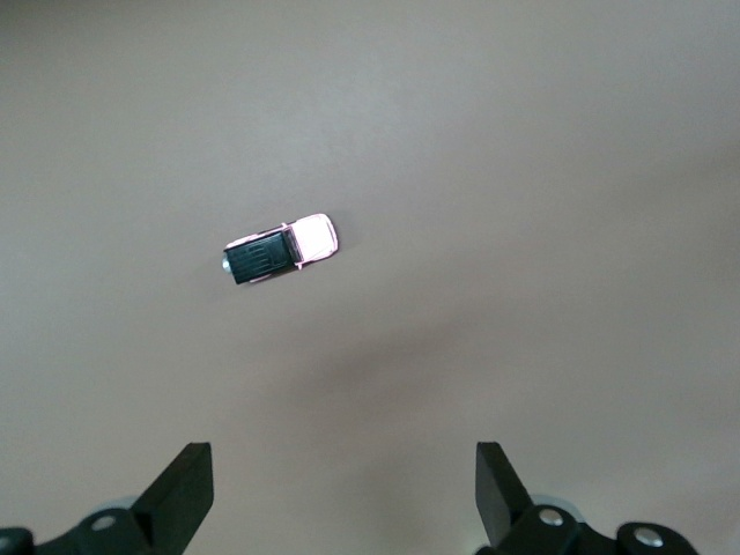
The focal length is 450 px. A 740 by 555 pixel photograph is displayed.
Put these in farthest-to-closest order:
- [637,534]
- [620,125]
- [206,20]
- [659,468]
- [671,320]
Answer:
[659,468] → [671,320] → [620,125] → [206,20] → [637,534]

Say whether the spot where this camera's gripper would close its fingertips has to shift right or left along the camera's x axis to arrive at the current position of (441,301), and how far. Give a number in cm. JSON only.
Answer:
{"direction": "right", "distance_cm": 9.5}

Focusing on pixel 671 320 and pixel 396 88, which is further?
pixel 671 320

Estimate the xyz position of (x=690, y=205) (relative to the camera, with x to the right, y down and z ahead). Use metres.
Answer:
(0.392, -0.096, 0.548)

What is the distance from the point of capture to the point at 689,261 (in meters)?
0.562

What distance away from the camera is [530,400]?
23.16 inches

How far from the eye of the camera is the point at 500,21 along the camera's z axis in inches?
19.82

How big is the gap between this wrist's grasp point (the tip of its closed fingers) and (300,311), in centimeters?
40.5

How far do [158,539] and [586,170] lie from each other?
56.2cm

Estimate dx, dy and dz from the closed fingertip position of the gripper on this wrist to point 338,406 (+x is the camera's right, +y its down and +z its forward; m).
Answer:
(-0.036, 0.099, 0.419)

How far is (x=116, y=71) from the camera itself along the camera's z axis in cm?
50.1

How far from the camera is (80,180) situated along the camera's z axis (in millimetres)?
522

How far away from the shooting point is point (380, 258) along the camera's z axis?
0.550 m

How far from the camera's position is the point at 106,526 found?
103 millimetres

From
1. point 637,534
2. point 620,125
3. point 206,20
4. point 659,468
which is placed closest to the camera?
point 637,534

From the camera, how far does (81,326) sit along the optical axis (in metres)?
0.554

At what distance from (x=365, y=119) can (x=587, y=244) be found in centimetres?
31.1

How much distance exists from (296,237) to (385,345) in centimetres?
17.6

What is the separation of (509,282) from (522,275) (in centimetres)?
1.8

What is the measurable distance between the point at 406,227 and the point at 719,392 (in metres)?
0.478

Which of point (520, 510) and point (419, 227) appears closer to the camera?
point (520, 510)

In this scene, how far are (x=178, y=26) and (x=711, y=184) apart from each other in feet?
2.149

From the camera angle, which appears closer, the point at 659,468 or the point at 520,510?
the point at 520,510

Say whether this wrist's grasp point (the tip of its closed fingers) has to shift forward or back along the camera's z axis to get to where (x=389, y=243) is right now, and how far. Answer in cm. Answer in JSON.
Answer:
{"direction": "forward", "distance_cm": 38.2}

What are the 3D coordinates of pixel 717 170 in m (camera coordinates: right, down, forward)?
(0.419, -0.137, 0.541)

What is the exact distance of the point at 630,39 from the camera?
511mm

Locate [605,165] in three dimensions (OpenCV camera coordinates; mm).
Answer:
(279, -141, 537)
